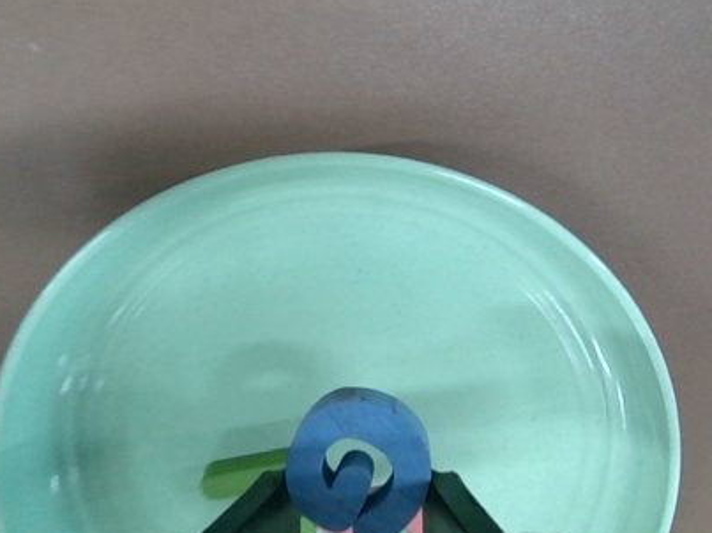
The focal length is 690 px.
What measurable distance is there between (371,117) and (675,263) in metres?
0.10

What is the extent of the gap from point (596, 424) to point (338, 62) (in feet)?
0.43

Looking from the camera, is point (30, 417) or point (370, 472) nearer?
point (370, 472)

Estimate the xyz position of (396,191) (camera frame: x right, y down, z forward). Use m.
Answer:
(0.011, -0.020, 0.184)

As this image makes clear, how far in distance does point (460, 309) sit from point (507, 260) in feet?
0.07

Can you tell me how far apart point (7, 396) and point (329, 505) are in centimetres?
10.1

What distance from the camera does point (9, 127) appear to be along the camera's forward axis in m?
0.20

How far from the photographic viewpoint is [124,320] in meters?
0.20

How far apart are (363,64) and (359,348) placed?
83 mm

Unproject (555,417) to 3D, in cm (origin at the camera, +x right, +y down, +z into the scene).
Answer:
(6.2, 4.7, 20.9)

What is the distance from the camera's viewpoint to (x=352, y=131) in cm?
19.4

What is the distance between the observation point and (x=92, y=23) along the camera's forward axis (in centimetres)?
18.8

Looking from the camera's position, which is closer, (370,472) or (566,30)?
(370,472)

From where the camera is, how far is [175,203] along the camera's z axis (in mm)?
180

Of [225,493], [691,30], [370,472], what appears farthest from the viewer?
[225,493]

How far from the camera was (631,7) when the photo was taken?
0.597ft

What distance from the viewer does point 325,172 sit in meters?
0.18

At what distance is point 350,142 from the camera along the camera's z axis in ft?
0.64

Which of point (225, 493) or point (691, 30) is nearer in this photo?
point (691, 30)

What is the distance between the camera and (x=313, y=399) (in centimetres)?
21.3

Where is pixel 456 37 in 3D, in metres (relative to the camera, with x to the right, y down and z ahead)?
(0.028, -0.063, 0.186)

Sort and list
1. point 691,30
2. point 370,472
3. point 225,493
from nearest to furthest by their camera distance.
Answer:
point 370,472, point 691,30, point 225,493

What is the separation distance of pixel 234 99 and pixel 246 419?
0.10 metres
